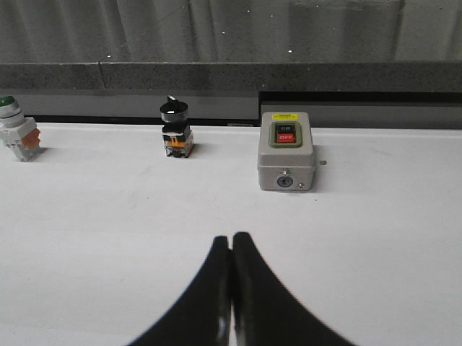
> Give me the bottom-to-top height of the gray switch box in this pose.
5.3 cm
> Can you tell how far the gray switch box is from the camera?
36.3 cm
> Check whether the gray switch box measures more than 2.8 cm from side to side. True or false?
True
